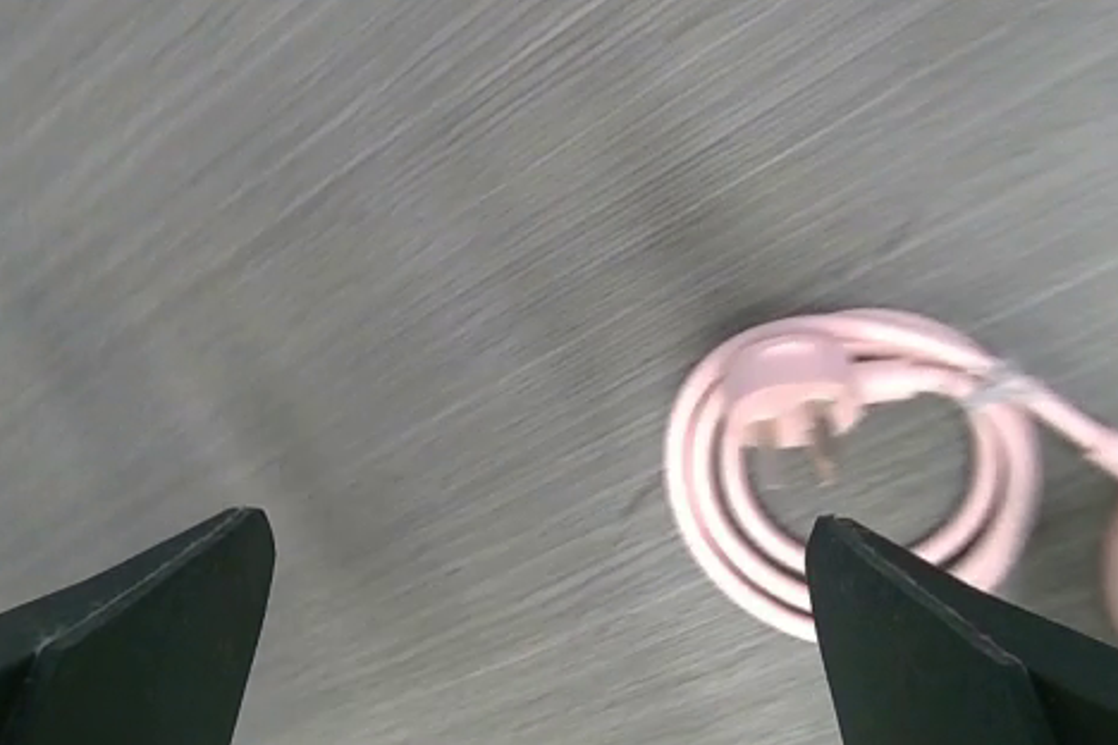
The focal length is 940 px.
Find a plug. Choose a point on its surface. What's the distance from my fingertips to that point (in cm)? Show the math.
Where the fingertips would meet: pixel (533, 535), depth ≈ 14.9 cm
Plug: pixel (789, 385), depth ≈ 25.8 cm
Forward = object depth - fingertip depth = 25.8 - 14.9 = 10.9 cm
Right of the fingertips ≈ 6.8 cm
Down from the fingertips ≈ -2.8 cm
Total distance = sqrt(forward^2 + right^2 + down^2) = sqrt(10.9^2 + 6.8^2 + (-2.8)^2) = 13.1 cm
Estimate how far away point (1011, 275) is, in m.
0.254
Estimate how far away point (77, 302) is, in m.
0.340
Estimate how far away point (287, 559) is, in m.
0.339
